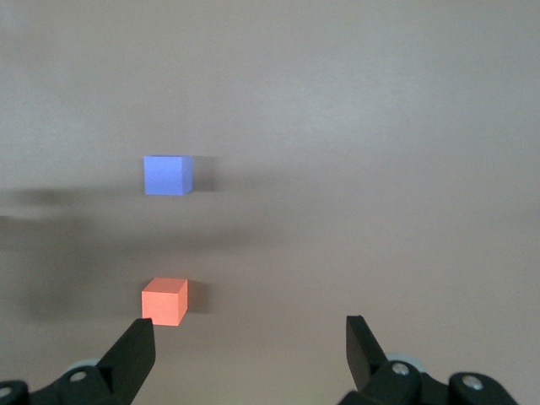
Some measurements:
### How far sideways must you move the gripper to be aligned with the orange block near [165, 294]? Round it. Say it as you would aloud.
left six inches

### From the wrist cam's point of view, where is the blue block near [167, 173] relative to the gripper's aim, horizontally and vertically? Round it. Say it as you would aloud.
left six inches; up three inches

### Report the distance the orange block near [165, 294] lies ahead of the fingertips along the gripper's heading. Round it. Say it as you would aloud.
fifteen inches

